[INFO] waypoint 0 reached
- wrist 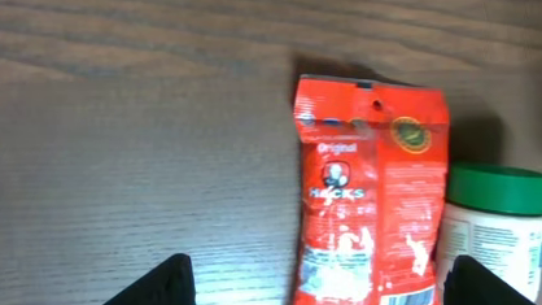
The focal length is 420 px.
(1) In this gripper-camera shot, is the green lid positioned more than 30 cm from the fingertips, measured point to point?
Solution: no
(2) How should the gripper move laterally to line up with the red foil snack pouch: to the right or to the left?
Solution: right
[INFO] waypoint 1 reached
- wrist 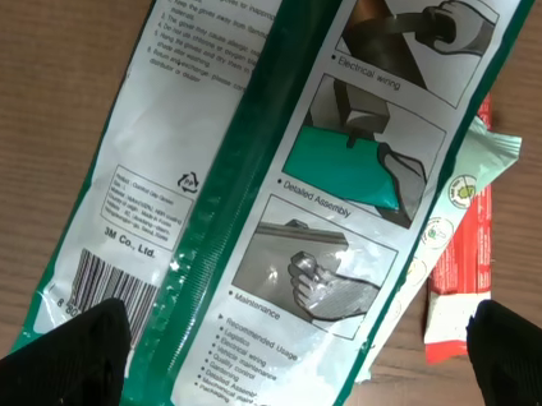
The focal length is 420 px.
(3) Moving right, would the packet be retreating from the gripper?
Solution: no
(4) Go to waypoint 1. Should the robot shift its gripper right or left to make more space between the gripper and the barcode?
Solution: right
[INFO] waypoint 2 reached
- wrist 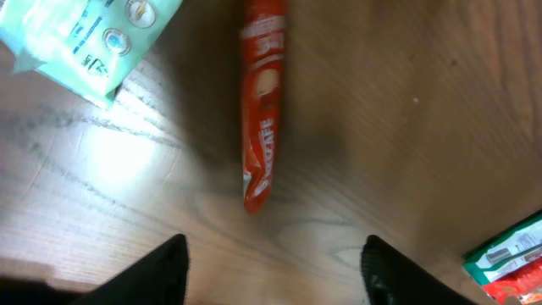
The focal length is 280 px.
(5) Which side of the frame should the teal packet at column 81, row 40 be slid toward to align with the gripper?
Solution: right
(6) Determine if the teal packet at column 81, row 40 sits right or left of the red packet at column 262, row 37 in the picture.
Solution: left
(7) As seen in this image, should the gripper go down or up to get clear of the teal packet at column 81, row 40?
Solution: down
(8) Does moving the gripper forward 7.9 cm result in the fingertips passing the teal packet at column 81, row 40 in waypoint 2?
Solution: yes
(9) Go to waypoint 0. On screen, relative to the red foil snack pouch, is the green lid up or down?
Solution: down
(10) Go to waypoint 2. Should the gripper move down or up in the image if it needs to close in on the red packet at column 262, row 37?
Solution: up
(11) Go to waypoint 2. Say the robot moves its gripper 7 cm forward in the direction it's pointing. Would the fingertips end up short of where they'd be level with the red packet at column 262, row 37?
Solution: yes
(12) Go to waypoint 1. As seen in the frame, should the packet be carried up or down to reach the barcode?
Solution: down
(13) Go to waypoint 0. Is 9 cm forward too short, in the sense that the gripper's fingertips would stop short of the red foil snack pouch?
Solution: yes
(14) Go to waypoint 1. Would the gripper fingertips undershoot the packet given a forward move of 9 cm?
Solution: no
